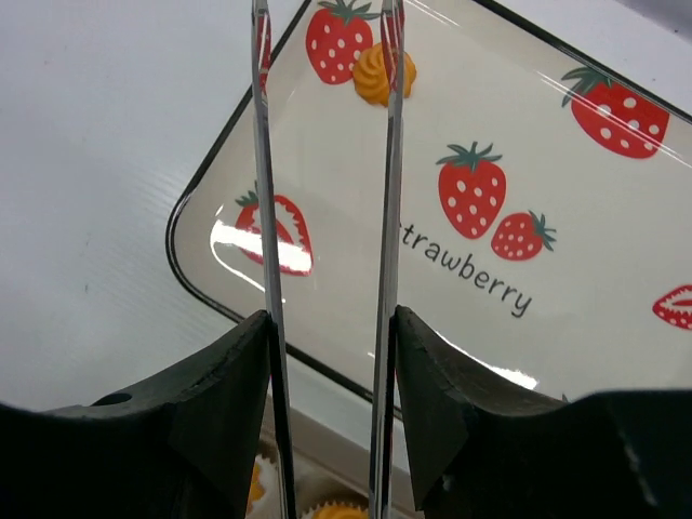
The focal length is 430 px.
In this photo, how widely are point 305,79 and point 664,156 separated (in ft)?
0.818

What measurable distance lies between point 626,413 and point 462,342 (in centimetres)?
25.6

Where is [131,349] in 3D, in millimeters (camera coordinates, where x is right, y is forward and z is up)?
(-142, 277, -57)

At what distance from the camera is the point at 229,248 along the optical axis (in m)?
0.279

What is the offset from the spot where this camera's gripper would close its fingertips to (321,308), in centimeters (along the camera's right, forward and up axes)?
(-1.2, 13.0, -1.1)

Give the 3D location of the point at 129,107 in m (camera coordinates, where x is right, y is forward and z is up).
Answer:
(-0.148, 0.286, 0.105)

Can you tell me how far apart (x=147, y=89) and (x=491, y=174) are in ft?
0.786

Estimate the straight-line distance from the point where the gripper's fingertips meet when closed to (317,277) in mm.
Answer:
132

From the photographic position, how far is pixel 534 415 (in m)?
0.042

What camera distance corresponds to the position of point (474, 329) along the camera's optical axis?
0.281 m

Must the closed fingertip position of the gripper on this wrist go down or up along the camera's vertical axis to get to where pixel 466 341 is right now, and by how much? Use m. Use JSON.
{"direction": "down", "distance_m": 0.032}

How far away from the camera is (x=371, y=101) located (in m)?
0.286

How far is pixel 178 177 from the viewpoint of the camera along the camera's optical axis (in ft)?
0.932

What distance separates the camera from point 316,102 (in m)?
0.286

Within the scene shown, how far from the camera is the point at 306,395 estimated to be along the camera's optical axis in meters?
0.279

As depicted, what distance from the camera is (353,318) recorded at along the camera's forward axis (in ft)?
0.916

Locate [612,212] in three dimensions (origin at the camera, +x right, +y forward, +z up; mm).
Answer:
(179, 286, 34)

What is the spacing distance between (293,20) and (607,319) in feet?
0.953

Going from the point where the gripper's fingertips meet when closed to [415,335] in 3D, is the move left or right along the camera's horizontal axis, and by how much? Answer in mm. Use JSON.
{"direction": "right", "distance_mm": 23}

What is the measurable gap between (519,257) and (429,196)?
0.238ft

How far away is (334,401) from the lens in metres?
0.279

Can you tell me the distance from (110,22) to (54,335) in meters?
0.215
